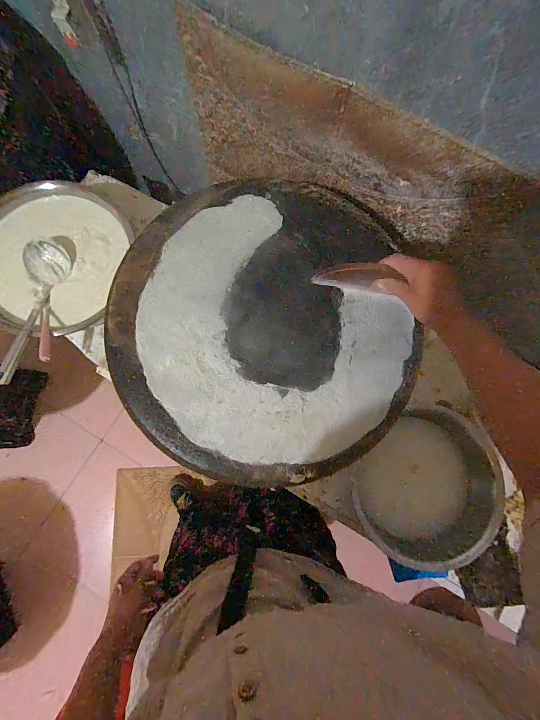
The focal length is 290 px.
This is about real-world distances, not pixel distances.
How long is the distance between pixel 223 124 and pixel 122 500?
53.63 inches

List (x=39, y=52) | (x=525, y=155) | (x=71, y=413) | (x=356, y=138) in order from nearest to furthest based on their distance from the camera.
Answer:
(x=525, y=155), (x=356, y=138), (x=39, y=52), (x=71, y=413)

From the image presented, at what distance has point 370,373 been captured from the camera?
1.613ft

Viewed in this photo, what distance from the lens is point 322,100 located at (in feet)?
1.637

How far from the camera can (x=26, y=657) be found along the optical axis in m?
1.101

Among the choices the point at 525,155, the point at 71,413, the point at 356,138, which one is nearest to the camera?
the point at 525,155

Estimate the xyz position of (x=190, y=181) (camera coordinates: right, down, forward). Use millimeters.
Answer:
(-242, -544, 881)

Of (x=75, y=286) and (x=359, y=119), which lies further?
(x=75, y=286)

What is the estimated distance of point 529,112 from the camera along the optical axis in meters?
0.390

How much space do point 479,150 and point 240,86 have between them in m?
0.443

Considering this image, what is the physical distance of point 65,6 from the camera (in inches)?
21.93

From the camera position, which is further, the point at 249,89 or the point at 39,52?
the point at 39,52

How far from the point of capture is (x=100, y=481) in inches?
51.85

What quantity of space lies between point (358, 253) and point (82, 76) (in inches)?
30.78

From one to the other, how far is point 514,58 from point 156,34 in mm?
691

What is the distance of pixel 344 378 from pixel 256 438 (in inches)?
6.96

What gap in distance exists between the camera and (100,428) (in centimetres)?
132.7

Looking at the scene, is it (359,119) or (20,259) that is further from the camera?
(20,259)

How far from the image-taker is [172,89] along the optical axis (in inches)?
27.83

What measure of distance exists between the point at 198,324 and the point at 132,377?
139 millimetres

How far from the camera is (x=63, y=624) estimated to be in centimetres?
116.8

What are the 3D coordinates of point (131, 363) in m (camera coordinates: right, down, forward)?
(-0.228, 0.005, 0.475)

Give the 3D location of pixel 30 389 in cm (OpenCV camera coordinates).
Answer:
(-104.6, 12.7, 126.2)
